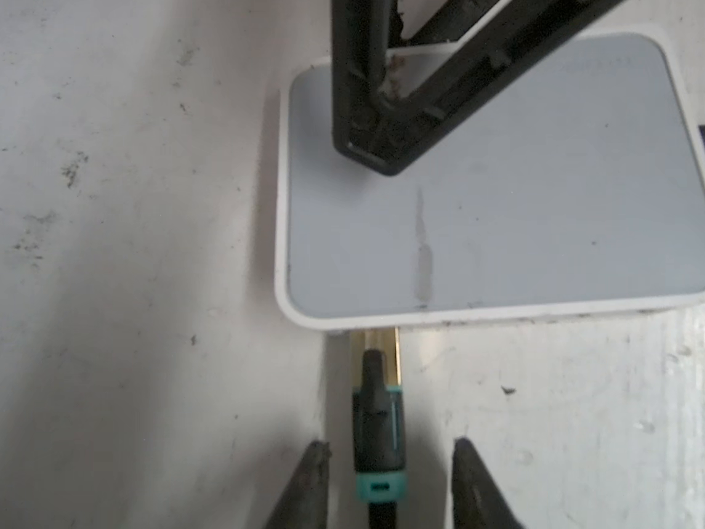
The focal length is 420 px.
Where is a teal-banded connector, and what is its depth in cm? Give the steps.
Position in the image: (378, 420)
Opposite edges: (352, 417), (403, 415)
Span in pixels = √((403 - 352)² + (417 - 415)²) = 51 px
Physical span ≈ 1.1 cm
Distance = focal length · physical span / span in pixels = 420 · 1.1 / 51 = 9.1 cm
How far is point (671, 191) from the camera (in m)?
0.095
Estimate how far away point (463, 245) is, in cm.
9.6
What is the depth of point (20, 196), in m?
0.135
